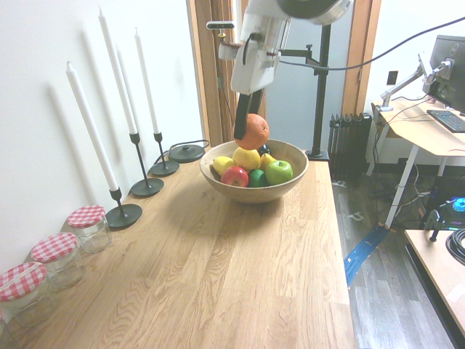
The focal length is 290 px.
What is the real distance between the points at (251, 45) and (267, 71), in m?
0.111
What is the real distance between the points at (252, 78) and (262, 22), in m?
0.099
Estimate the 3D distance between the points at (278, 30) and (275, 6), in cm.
3.6
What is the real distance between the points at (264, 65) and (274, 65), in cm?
7.8
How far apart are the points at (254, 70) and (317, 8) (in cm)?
13.1
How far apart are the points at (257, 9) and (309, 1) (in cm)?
13.3
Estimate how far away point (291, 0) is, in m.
0.388
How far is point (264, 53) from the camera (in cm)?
50.2
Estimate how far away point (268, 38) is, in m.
0.498
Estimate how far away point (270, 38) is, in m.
0.499
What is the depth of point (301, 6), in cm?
38.8
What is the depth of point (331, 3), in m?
0.379
